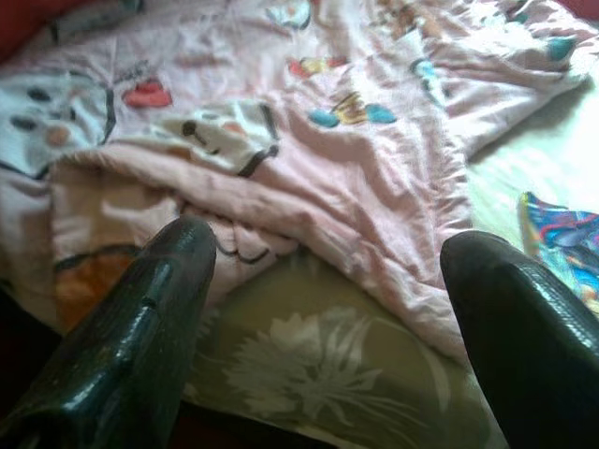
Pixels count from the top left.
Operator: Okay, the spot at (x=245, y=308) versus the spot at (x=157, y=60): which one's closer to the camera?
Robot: the spot at (x=245, y=308)
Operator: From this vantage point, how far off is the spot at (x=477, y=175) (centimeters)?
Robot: 52.4 cm
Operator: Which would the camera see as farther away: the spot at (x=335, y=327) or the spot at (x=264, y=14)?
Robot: the spot at (x=264, y=14)
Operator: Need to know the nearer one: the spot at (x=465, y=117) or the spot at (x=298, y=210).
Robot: the spot at (x=298, y=210)
